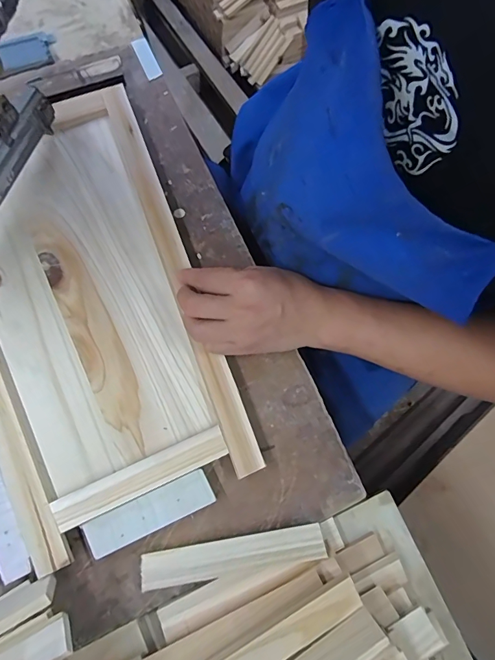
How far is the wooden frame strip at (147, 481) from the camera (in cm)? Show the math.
Opposite edges: (55, 519), (223, 437)
Actual size ~ 16.5 cm
Apparent size = sqrt((223 - 55)**2 + (519 - 437)**2) = 187 px
Focal length ~ 400 px
Distance = focal length * actual size / apparent size = 400 * 16.5 / 187 = 35.3 cm
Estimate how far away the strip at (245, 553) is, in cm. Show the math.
Opposite edges: (140, 573), (323, 540)
Actual size ~ 15.9 cm
Apparent size = sqrt((323 - 140)**2 + (573 - 540)**2) = 186 px
Distance = focal length * actual size / apparent size = 400 * 15.9 / 186 = 34.2 cm
